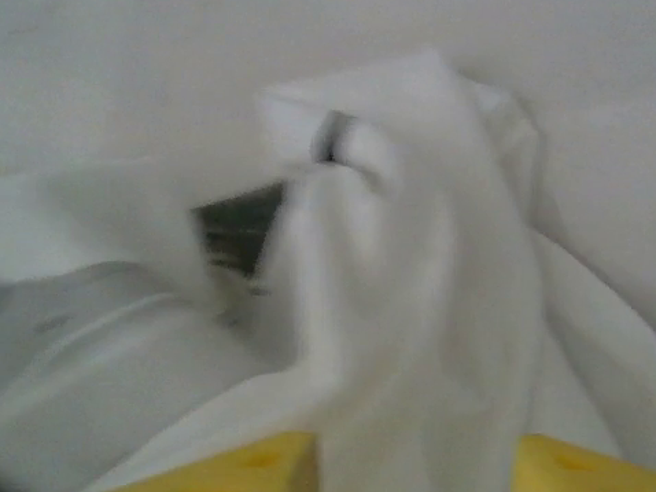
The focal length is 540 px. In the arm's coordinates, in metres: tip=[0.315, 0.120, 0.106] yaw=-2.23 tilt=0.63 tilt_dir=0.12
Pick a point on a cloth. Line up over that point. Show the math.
Cloth: at (526, 337)
Spot straight below the gripper: (516, 383)
Offset right in the picture ≈ 0.001 m
Offset up in the picture ≈ 0.012 m
Picture right, in the arm's axes = (cos(yaw), sin(yaw)) = (cos(-2.23), sin(-2.23)) = (-0.612, -0.790)
Picture up, in the arm's axes = (-sin(yaw), cos(yaw)) = (0.790, -0.612)
Move = offset right * picture right + offset up * picture up = 0.001 * (-0.612, -0.790) + 0.012 * (0.790, -0.612) = (0.009, -0.008) m
Target = tip + move = (0.315, 0.120) + (0.009, -0.008) = (0.324, 0.112) m
Distance to move = sqrt(0.009^2 + (-0.008)^2) = 0.012 m
Already lined up (within 0.02 m)? 0.012 < 0.02, so yes
